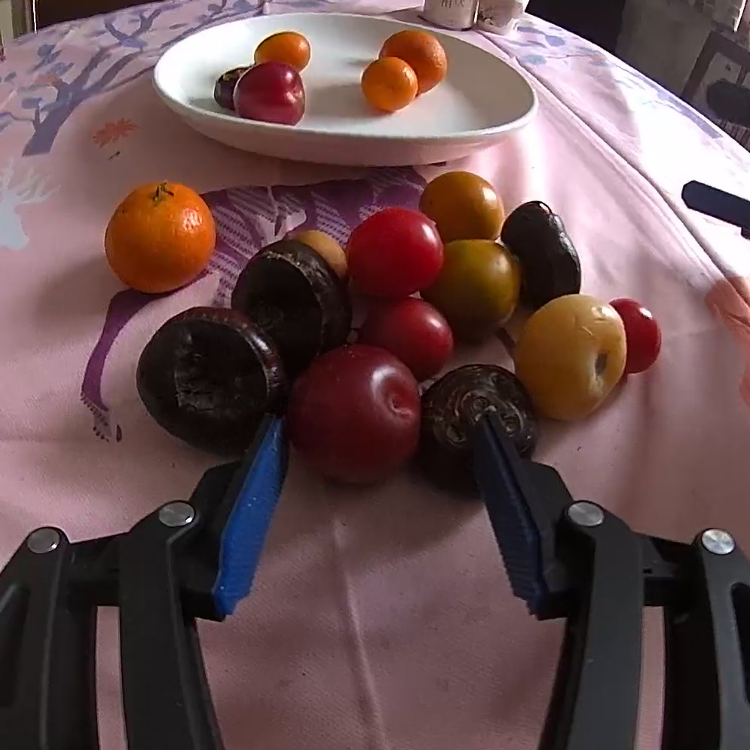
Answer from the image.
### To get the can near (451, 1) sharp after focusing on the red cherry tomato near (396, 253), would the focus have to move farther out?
Yes

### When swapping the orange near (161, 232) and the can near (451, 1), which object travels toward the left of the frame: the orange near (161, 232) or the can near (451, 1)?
The can

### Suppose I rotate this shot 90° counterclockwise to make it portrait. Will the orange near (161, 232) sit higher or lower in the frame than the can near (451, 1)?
Lower

